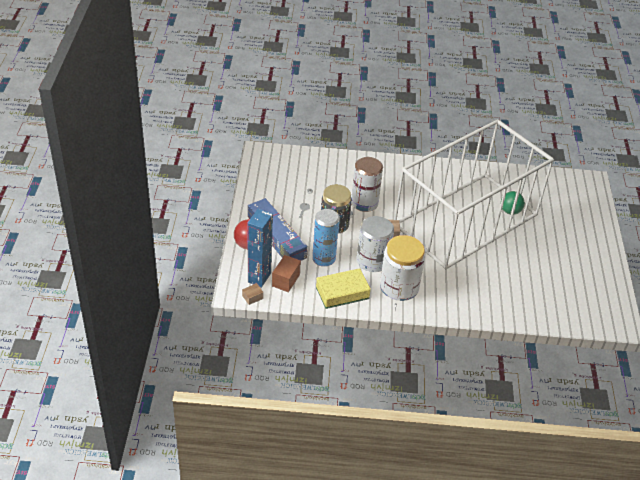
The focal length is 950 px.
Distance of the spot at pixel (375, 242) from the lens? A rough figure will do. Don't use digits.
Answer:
two hundred three centimetres
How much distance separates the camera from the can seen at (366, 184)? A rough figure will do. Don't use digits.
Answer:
two hundred eighteen centimetres
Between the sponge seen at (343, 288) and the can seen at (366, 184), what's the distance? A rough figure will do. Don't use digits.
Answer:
twenty-eight centimetres
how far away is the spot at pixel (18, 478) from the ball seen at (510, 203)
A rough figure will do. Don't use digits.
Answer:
one hundred forty-four centimetres
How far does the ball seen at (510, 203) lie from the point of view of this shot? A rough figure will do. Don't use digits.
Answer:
two hundred twenty-three centimetres
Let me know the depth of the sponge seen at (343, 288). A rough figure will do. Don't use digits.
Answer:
two hundred two centimetres
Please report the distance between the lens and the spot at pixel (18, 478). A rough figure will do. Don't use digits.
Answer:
two hundred forty-six centimetres
